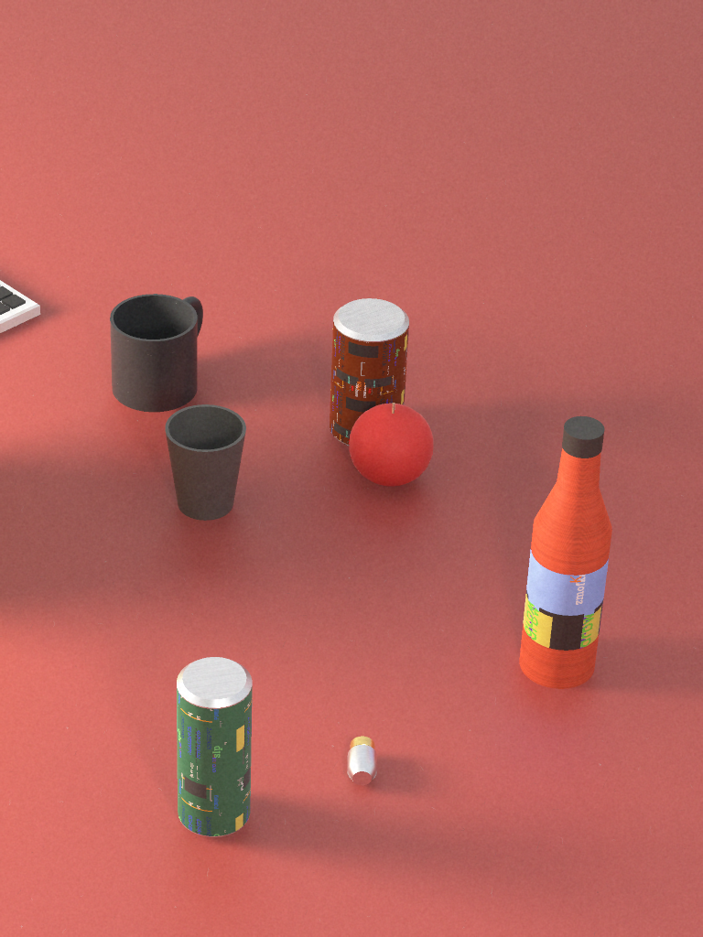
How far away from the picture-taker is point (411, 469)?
6.767ft

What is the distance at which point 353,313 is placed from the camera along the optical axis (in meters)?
2.090

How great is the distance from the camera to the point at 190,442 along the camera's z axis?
205.5 centimetres

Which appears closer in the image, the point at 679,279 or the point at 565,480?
the point at 565,480

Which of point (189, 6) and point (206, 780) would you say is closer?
point (206, 780)

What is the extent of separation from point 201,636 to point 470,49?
1.077m

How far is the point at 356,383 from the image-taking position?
2092 mm

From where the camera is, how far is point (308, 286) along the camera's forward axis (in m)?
2.350

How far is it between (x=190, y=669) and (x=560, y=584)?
0.309m

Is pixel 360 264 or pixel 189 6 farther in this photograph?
pixel 189 6

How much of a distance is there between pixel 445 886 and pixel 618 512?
47.3 centimetres

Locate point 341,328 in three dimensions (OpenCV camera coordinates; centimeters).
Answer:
(-0.8, -12.0, 207.4)

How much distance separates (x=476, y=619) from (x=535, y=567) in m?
0.131

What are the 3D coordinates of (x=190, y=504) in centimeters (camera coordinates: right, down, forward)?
(-13.6, 3.1, 203.7)

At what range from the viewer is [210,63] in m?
2.720

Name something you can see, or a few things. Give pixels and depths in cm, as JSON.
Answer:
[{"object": "plug", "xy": [362, 760], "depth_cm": 178.5}, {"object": "can", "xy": [214, 746], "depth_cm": 168.8}]

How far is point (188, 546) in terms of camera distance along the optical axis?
2.017 m

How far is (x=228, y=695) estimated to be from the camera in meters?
1.671
